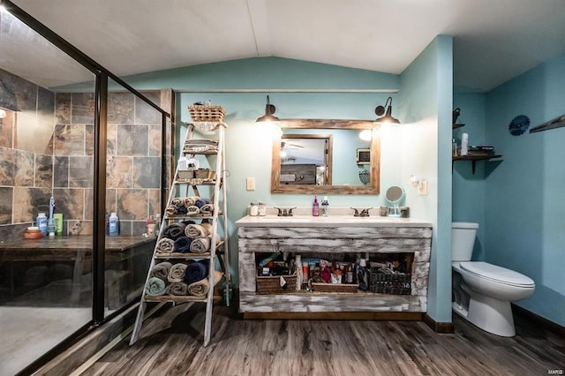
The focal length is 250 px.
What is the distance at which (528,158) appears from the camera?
2.15 m

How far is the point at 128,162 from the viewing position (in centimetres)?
237

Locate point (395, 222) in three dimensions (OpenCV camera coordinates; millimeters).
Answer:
(885, 274, 1954)

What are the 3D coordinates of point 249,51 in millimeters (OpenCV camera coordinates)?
(-318, -1312, 2391)

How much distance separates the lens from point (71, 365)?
1.34 meters

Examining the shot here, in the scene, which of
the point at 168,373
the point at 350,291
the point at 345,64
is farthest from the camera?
the point at 345,64

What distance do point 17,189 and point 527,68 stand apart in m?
4.41

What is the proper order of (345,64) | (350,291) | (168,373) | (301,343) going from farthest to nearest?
(345,64) > (350,291) > (301,343) > (168,373)

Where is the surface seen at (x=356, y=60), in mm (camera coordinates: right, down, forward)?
(704, -1219, 2375)

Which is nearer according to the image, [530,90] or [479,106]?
[530,90]

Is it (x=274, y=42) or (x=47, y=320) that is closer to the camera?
(x=47, y=320)

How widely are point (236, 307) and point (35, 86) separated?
8.57 ft

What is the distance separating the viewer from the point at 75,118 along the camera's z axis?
228 cm

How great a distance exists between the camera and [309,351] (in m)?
1.61

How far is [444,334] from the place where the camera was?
1.82 meters

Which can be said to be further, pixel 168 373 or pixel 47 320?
pixel 47 320

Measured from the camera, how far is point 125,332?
5.79 feet

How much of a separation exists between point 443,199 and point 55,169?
130 inches

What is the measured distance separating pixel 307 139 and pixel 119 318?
2122 mm

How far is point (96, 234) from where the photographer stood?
1621 mm

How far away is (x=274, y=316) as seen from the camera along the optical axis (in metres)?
1.99

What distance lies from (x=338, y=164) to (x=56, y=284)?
2.65 metres

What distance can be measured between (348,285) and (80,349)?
1800 millimetres
